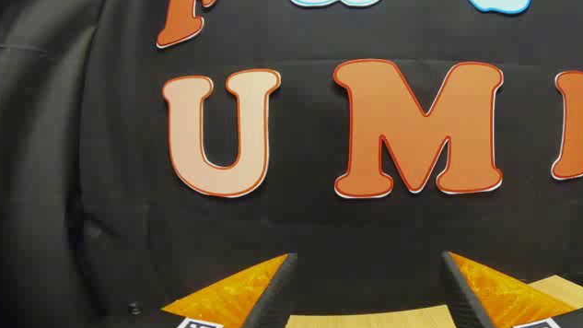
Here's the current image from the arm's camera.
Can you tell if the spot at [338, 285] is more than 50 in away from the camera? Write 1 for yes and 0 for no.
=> 0
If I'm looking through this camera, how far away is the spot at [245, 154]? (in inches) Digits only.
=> 25.5
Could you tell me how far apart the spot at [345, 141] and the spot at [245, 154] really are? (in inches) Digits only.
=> 8.7
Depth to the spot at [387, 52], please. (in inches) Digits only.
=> 21.9
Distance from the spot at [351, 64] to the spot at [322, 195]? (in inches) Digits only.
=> 12.6
